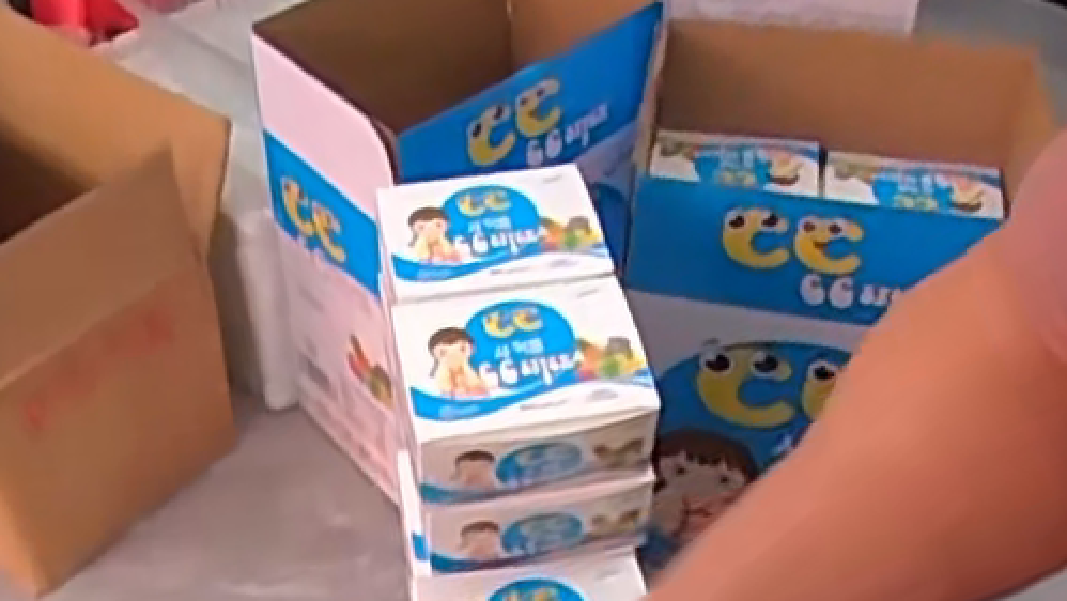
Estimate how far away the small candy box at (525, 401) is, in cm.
81.0
